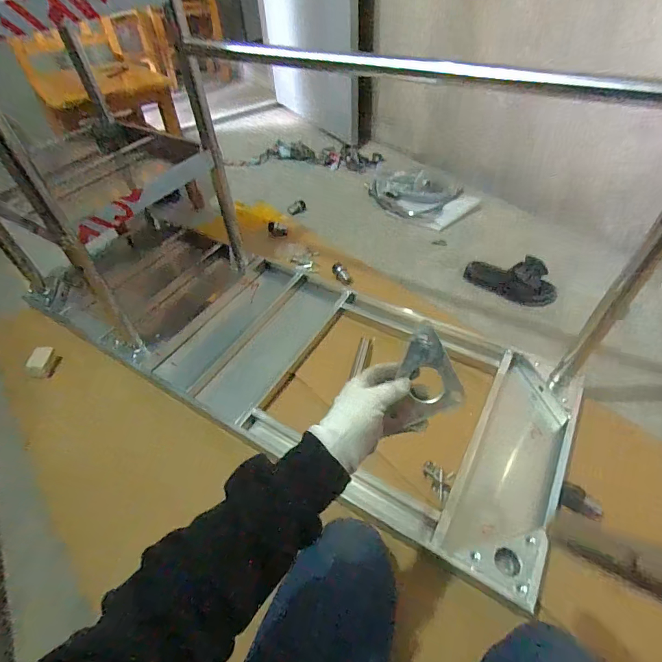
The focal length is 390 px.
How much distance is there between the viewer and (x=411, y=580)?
2.082 ft

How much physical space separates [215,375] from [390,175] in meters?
1.03

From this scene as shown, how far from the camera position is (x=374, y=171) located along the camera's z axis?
1536 mm

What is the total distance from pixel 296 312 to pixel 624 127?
1006mm

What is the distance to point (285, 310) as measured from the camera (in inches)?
40.46

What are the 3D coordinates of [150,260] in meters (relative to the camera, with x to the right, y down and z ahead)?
(-0.574, -0.226, 1.226)

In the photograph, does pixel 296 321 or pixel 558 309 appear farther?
pixel 558 309

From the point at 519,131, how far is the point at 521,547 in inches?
49.14

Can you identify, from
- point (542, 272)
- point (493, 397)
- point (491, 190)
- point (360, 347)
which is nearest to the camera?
point (493, 397)

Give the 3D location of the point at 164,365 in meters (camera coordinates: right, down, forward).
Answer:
(-0.402, 0.084, 0.933)

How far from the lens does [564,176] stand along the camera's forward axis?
1.21 metres

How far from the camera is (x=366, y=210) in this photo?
1370 mm

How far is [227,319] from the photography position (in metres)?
1.02

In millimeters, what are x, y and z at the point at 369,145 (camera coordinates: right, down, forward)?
(171, -832, 1729)

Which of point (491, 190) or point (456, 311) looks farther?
point (491, 190)

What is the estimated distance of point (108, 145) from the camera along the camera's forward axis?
1094 mm

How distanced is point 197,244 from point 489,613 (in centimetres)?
128.3

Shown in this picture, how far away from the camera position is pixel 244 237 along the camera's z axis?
1.35m

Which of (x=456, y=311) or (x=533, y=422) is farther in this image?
(x=456, y=311)

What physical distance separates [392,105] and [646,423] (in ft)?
4.79

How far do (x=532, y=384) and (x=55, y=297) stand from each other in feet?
4.13

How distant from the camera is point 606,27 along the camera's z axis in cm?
100.6

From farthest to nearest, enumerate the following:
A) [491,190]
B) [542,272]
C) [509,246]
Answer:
[491,190] → [509,246] → [542,272]
